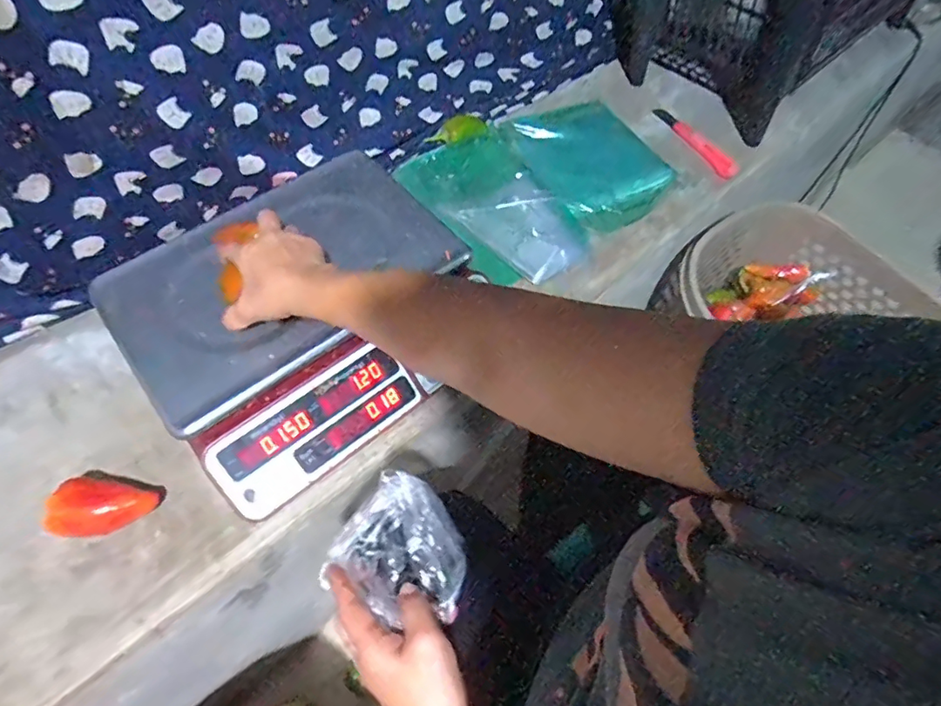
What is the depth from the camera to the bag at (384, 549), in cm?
42.7
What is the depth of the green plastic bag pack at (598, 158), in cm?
82.3
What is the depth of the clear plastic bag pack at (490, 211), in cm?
76.2
